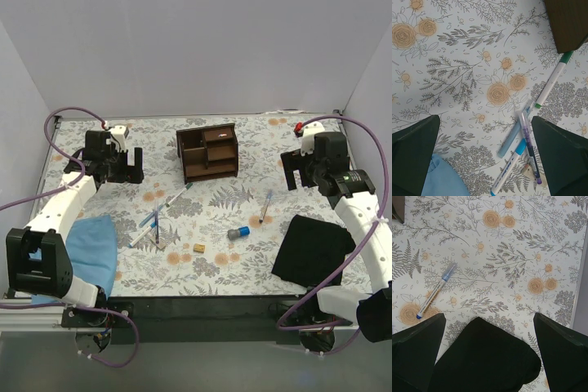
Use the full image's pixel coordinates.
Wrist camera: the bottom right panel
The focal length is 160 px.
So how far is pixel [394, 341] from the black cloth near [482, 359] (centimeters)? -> 28.6 centimeters
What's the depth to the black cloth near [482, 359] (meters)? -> 0.339 meters
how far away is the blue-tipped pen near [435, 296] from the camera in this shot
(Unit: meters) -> 0.324 meters
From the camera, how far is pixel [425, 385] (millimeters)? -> 105 millimeters
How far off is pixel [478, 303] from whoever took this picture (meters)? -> 0.351 meters
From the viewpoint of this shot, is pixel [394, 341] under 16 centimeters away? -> yep
